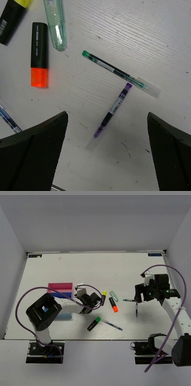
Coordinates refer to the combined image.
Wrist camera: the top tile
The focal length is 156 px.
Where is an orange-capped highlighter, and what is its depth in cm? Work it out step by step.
Location: (39, 53)
Endpoints: (39, 22), (39, 87)
Apparent span = 87 - 22 = 65 px
Physical span ≈ 10.6 cm
Distance = focal length × physical span / apparent span = 156 × 10.6 / 65 = 25.4 cm
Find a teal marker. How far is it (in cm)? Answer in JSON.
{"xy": [54, 24], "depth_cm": 24.6}
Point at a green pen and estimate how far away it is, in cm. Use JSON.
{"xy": [119, 73], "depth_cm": 25.2}
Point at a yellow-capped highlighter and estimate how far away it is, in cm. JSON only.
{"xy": [10, 20], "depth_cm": 25.1}
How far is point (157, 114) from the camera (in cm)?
26.3
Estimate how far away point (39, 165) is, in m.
0.09
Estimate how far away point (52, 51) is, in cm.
26.4
